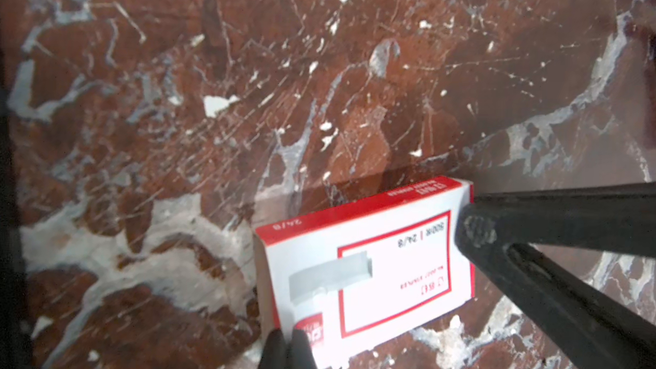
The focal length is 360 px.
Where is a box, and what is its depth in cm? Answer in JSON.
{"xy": [362, 268], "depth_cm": 10.2}
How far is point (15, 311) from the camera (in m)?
0.08
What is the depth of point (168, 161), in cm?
8.8
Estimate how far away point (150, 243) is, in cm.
8.9
